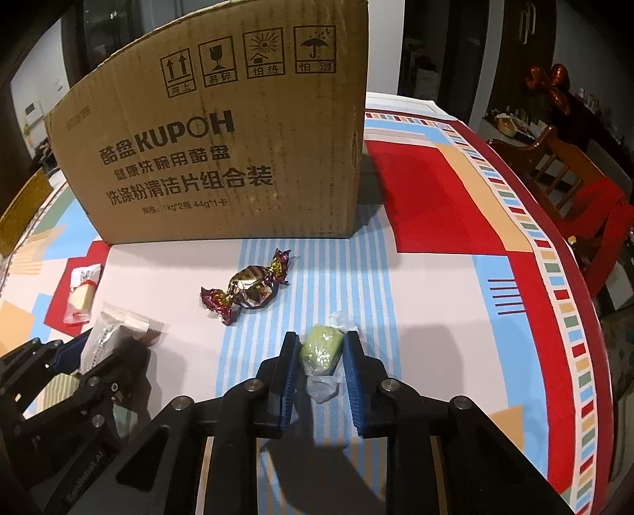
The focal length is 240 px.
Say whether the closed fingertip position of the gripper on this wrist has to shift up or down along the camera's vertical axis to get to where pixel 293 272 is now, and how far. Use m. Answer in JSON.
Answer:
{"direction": "up", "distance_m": 0.037}

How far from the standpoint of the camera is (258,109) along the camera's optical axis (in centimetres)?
9.1

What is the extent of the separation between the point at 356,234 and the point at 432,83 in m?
3.515

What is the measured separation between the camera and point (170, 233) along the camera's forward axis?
0.525 ft

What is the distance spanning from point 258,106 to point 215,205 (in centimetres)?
7.1

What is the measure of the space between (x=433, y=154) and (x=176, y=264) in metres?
0.300

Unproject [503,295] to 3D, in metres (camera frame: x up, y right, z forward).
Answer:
(-0.016, 0.131, 0.140)

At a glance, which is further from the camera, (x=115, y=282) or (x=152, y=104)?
(x=115, y=282)

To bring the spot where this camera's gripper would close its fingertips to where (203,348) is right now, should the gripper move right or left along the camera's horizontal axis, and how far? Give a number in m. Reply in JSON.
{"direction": "left", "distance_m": 0.070}

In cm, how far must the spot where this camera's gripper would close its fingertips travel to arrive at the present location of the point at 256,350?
3.7

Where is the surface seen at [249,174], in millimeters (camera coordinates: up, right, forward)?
(54, -39, 122)

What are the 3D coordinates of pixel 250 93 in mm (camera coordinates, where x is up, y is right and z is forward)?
(80, -32, 85)

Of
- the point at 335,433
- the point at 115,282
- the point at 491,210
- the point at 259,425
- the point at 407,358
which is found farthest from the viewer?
the point at 491,210

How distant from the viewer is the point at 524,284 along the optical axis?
14.3 cm

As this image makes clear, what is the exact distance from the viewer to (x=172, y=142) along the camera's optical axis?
0.100 metres

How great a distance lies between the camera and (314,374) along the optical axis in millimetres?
114

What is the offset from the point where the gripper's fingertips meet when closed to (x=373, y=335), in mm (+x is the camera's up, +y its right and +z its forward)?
(2, 28, 1)

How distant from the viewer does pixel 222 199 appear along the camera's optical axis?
5.35 inches

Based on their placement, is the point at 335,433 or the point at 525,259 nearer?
the point at 335,433

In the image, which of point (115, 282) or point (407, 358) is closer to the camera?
point (407, 358)

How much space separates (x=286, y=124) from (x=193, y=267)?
11.6 centimetres

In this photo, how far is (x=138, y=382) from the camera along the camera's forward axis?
10.9cm

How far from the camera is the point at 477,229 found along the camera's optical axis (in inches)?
6.94

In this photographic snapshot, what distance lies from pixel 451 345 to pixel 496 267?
0.081m

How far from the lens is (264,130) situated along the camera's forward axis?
3.98 inches

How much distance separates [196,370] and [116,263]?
137 millimetres

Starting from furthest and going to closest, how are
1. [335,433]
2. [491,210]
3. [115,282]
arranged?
1. [491,210]
2. [115,282]
3. [335,433]
